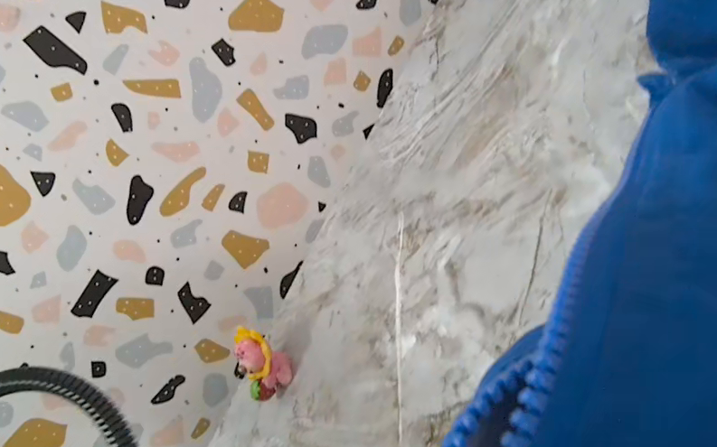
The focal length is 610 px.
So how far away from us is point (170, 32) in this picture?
66.2 centimetres

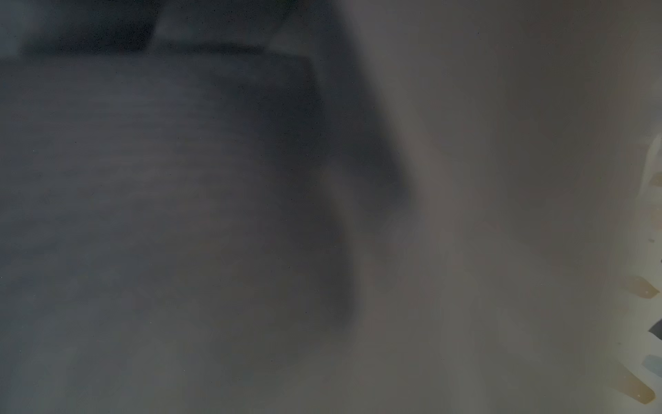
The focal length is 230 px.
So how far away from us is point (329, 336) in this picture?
6.4 centimetres

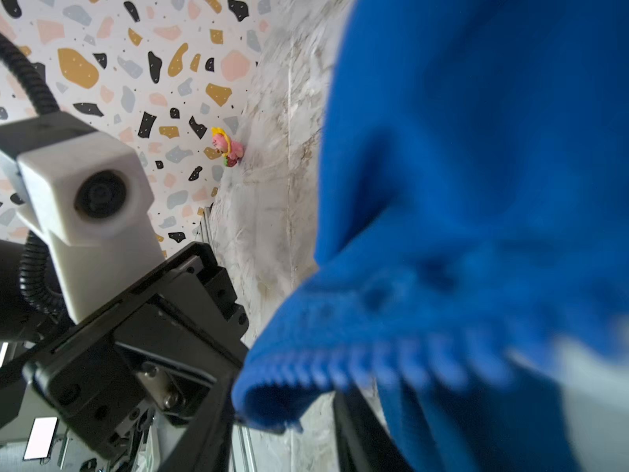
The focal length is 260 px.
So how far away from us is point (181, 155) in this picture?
57.5 centimetres

